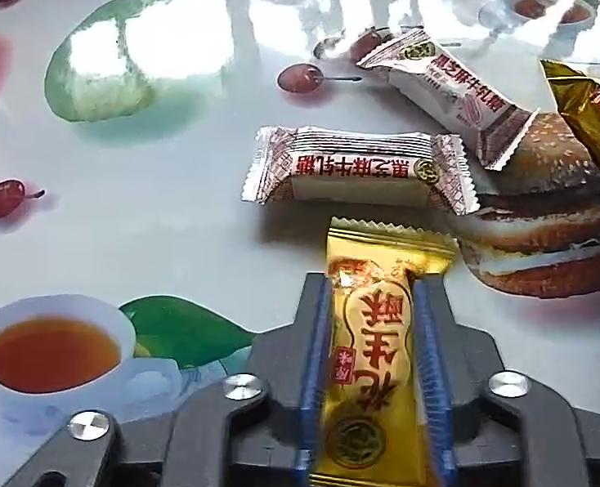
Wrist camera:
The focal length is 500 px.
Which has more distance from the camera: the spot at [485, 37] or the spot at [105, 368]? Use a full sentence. Of the spot at [105, 368] and the spot at [485, 37], the more remote from the camera is the spot at [485, 37].
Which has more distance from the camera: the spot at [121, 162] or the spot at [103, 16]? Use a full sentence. Of the spot at [103, 16] and the spot at [121, 162], the more remote from the camera is the spot at [103, 16].
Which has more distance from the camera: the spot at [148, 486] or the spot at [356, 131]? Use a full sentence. Of the spot at [356, 131] and the spot at [148, 486], the more remote from the camera is the spot at [356, 131].
